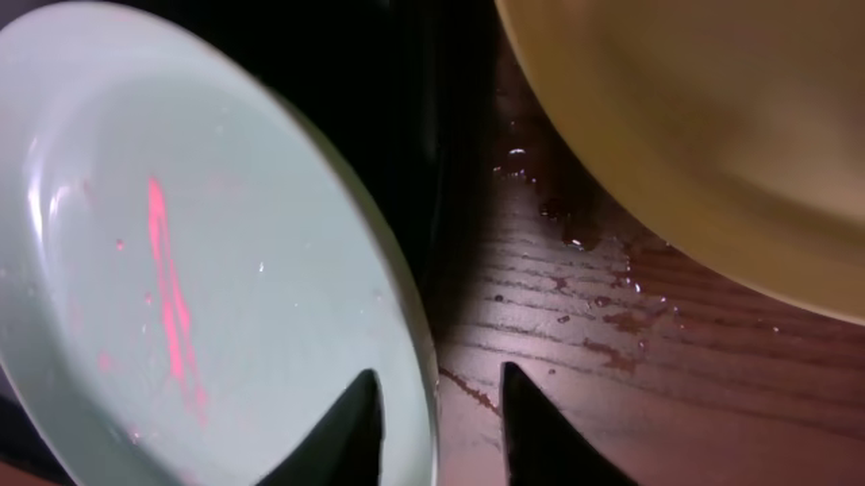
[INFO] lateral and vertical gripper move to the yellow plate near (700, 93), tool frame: right by 5.9 cm, up by 6.1 cm
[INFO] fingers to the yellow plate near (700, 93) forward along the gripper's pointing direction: 2.8 cm
